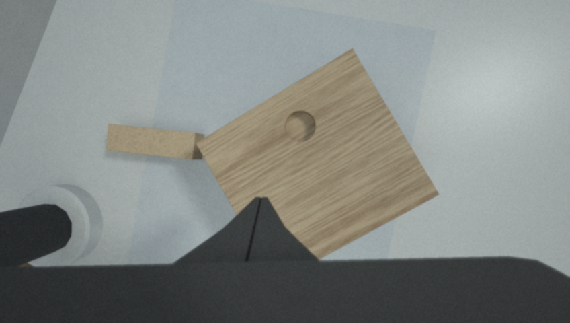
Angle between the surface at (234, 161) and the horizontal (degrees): 0
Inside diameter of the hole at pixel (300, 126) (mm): 25
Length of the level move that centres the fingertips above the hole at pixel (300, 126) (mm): 59
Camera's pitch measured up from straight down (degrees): 5
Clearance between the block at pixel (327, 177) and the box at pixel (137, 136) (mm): 19
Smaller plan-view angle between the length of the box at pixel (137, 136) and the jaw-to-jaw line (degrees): 7
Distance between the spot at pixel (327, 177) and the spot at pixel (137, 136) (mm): 196
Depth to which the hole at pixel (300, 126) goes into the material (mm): 11
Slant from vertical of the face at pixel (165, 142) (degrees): 90
